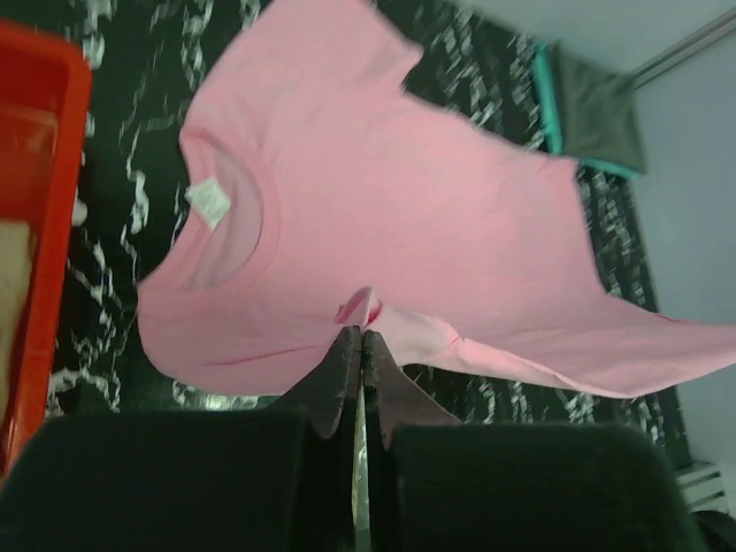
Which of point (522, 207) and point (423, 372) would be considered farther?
point (522, 207)

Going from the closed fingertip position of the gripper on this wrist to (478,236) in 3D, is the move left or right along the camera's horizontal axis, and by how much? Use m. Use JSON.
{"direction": "right", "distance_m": 0.145}

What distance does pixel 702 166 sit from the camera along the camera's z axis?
0.781m

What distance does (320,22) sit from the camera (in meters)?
0.537

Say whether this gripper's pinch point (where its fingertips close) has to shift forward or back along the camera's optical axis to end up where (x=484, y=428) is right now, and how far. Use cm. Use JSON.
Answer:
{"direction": "back", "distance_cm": 11.6}

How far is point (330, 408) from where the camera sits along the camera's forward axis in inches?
3.14

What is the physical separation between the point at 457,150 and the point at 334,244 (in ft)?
0.816

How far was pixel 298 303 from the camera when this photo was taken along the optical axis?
1.437 ft

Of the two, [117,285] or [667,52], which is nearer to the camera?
[117,285]

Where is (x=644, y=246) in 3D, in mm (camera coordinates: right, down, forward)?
(496, -61, 802)

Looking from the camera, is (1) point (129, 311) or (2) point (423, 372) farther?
(2) point (423, 372)

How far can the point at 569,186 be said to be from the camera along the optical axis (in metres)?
0.717

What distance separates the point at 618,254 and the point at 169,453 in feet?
2.764

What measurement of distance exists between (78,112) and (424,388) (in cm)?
39.7

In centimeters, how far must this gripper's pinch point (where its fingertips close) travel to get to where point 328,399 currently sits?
6.5

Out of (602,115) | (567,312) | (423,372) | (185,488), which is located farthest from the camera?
(602,115)

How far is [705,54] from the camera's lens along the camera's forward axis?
0.787 metres

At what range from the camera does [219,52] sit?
461 mm

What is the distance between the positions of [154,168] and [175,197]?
0.031m

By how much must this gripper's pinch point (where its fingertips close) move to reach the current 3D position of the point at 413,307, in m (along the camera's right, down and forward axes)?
(0.051, 0.011, 0.356)

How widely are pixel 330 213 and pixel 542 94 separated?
18.85 inches

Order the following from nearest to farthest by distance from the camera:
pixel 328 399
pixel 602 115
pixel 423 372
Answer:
pixel 328 399, pixel 423 372, pixel 602 115

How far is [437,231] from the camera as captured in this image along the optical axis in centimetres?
55.4

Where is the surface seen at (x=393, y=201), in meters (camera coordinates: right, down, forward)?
(0.028, -0.092, 0.529)

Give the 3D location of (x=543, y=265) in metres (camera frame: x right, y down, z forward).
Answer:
(0.249, -0.022, 0.642)

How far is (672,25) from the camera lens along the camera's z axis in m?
0.771

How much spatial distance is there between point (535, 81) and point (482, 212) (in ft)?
1.015
